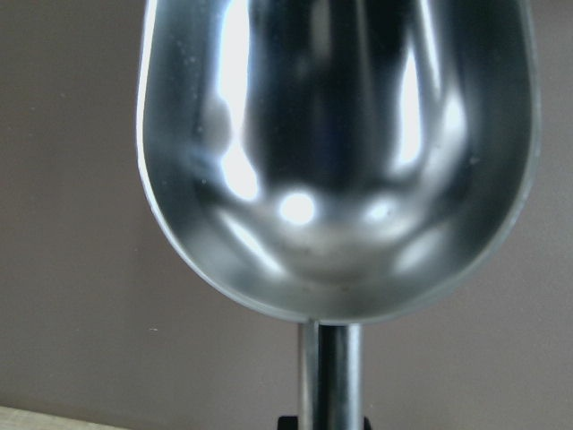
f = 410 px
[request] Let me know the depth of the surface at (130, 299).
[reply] Roughly 31.9 centimeters from the viewpoint.
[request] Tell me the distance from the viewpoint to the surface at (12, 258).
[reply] The surface at (12, 258) sits about 30.9 centimeters away.
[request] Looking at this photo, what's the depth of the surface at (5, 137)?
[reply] Looks like 29.2 centimeters.
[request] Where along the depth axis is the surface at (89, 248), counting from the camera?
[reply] Roughly 31.0 centimeters from the viewpoint.
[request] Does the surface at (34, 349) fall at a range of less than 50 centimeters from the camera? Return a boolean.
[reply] true
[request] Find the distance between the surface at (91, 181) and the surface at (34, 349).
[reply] ~14.4 centimeters
